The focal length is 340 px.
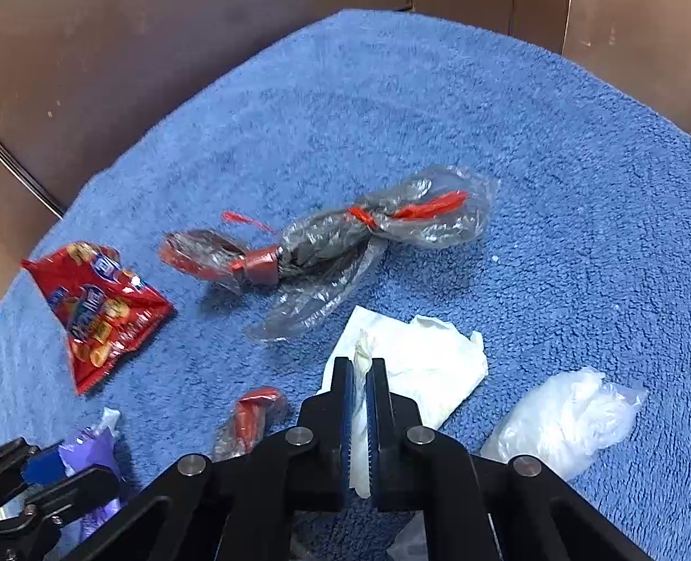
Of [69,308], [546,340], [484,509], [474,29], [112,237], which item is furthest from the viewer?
[474,29]

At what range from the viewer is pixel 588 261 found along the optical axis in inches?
5.17

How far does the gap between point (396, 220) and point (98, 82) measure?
0.362 m

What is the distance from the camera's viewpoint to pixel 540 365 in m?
0.118

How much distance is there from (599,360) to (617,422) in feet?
0.119

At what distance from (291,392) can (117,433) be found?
10.7 cm

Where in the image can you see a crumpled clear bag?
(568, 418)

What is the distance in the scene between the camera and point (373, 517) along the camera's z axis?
0.349ft

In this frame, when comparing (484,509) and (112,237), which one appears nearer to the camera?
(484,509)

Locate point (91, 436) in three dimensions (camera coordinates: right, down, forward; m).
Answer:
(-0.127, 0.077, 0.123)

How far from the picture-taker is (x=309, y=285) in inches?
5.71

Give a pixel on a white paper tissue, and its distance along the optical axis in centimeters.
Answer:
(423,363), 12.0 centimeters

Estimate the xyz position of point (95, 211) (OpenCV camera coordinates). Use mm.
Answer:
(-217, -59, 236)

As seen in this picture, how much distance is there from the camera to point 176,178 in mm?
223

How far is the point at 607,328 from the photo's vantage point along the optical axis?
11.6cm

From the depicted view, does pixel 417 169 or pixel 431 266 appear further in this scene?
pixel 417 169

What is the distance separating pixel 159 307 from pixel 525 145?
8.81 inches

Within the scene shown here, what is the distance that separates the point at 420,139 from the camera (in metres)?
0.187

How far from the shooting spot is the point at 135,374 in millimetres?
156
